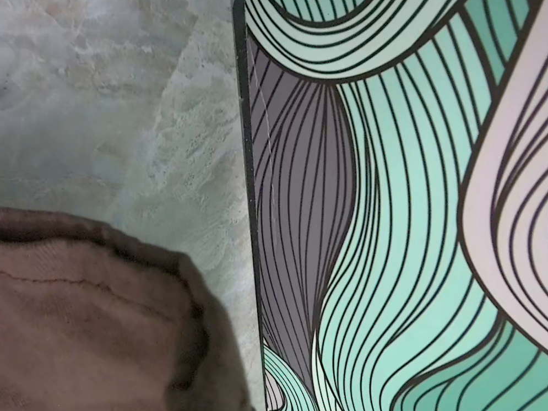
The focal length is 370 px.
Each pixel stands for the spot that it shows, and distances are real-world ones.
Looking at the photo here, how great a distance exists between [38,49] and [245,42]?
0.145 m

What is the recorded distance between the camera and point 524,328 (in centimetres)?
24.3

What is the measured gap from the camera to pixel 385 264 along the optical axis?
28.8cm

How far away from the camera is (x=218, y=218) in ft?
0.917

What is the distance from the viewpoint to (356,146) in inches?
9.95

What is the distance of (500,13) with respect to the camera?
0.176m

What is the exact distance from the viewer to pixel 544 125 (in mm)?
186

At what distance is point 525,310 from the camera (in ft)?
0.774

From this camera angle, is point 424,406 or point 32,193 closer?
point 32,193

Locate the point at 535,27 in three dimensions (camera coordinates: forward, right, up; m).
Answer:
(0.172, 0.107, 0.069)

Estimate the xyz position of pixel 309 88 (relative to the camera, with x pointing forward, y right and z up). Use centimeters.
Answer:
(25.4, 2.1, 7.3)

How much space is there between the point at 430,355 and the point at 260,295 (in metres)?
0.171

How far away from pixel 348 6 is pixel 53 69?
157 millimetres

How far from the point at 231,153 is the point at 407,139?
0.374 ft

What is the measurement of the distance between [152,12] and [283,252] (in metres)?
0.229

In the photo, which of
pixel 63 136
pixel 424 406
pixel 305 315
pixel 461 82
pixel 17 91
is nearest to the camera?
pixel 17 91

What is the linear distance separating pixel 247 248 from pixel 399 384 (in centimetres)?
17.6

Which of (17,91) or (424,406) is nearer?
(17,91)

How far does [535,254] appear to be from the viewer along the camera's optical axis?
217 mm

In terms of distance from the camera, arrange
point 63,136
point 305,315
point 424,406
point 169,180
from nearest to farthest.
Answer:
point 63,136
point 169,180
point 424,406
point 305,315

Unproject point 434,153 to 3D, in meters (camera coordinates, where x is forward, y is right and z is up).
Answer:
(0.224, 0.088, 0.027)

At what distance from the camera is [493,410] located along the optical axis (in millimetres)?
290
